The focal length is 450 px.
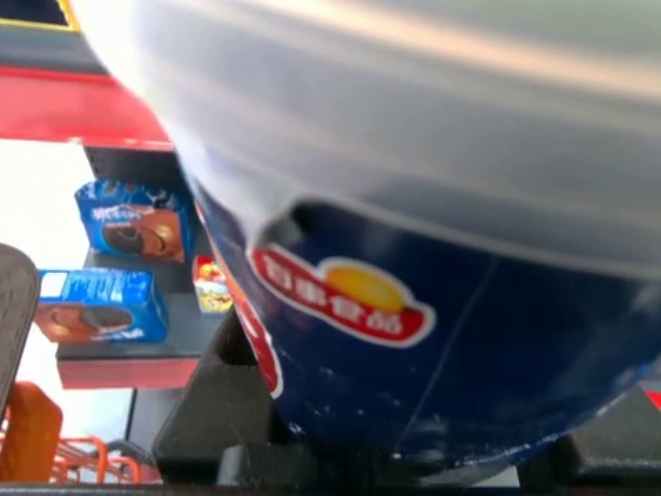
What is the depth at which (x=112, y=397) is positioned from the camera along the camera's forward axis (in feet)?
2.926

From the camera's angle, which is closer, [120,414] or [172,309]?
[172,309]

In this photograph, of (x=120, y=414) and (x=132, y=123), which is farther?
(x=120, y=414)

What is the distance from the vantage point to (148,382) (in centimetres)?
58.7

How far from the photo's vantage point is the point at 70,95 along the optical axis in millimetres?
265

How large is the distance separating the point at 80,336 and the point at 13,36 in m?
0.389

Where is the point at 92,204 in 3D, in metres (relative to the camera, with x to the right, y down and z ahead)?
(-0.299, -0.054, 0.585)

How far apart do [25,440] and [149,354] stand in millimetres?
309

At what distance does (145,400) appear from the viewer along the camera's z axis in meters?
0.893

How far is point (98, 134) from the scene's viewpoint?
0.278 m

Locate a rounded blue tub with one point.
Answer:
[467, 317]

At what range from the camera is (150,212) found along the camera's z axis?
59.0cm

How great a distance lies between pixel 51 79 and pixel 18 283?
0.377 feet

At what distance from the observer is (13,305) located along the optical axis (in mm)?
222

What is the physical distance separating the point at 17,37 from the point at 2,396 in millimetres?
201

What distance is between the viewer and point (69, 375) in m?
0.568

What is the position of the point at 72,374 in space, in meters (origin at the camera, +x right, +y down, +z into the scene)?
(-0.316, 0.155, 0.567)
